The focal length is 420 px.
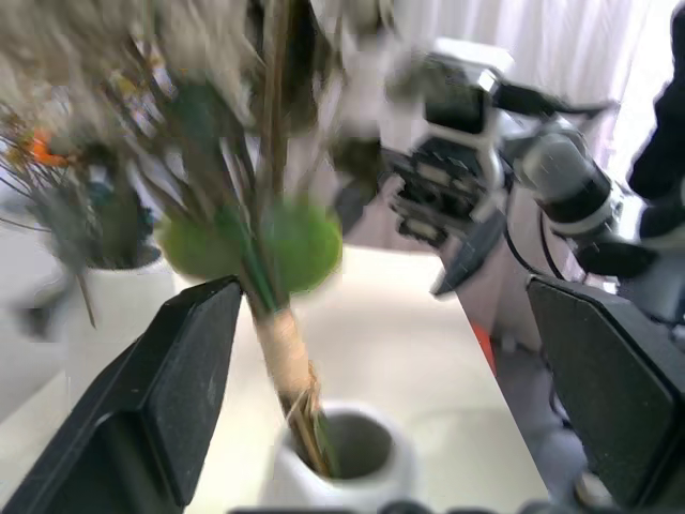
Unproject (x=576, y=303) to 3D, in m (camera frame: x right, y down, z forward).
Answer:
(0.046, 0.009, 0.082)

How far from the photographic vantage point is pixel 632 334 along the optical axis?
0.070 metres

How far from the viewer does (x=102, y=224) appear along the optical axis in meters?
0.245

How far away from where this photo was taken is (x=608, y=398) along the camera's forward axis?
73 mm

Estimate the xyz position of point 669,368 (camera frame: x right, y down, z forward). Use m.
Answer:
(0.049, 0.017, 0.063)

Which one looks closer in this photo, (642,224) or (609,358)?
(609,358)

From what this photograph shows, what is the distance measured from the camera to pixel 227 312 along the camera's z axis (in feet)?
0.298

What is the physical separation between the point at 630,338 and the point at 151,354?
0.078 m

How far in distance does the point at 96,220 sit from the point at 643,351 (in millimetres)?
263

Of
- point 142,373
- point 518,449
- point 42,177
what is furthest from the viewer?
point 518,449

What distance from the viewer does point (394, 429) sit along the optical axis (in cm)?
14.1

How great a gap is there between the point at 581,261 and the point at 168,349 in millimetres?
425

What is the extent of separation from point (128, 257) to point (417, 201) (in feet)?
0.606

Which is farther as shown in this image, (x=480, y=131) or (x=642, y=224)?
(x=642, y=224)

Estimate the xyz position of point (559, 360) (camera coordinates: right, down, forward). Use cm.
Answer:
(4.6, 2.2, 9.0)

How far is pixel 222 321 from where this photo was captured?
0.087 m

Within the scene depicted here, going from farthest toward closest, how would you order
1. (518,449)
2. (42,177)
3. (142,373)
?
1. (518,449)
2. (42,177)
3. (142,373)

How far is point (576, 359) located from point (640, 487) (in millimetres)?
24

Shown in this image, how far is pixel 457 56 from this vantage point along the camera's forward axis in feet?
0.754

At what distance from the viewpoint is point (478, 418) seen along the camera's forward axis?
368 mm

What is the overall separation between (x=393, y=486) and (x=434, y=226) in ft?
0.599

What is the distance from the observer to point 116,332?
248 millimetres

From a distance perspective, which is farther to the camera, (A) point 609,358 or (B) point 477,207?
(B) point 477,207
